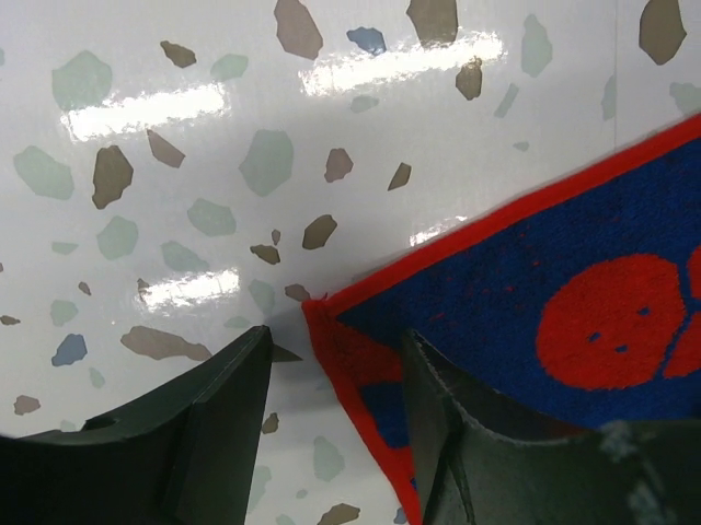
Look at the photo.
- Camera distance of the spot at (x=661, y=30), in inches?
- 5.1 inches
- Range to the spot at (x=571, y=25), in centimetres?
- 12.8 centimetres
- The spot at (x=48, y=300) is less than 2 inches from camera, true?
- nope
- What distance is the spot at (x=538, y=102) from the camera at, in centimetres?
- 13.4 centimetres
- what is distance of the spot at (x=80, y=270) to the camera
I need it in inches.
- 5.6 inches
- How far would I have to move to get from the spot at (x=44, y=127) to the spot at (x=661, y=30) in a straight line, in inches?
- 7.5 inches
